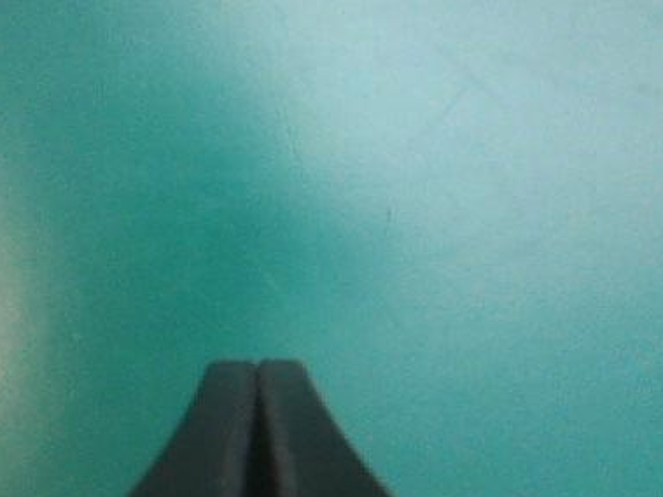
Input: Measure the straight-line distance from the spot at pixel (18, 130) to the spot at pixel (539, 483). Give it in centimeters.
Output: 15.9 cm
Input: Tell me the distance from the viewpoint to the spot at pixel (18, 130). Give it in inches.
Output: 7.9 in
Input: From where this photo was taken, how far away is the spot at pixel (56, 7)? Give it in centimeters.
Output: 19.9 cm
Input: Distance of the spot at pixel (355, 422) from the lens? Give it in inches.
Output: 8.8 in
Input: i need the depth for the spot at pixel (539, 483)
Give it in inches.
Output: 9.2 in
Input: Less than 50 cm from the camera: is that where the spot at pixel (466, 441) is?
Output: yep
